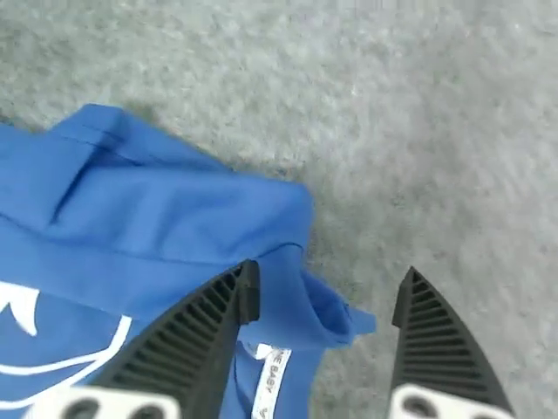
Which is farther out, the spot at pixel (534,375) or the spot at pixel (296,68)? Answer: The spot at pixel (534,375) is the more distant one.
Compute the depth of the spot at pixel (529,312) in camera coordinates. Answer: The depth is 21.5 centimetres.
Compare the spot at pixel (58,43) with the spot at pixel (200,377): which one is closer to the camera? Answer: The spot at pixel (200,377) is closest.
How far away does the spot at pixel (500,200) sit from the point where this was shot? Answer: The spot at pixel (500,200) sits about 20.9 centimetres away.
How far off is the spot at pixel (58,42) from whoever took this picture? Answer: Roughly 16.9 centimetres.
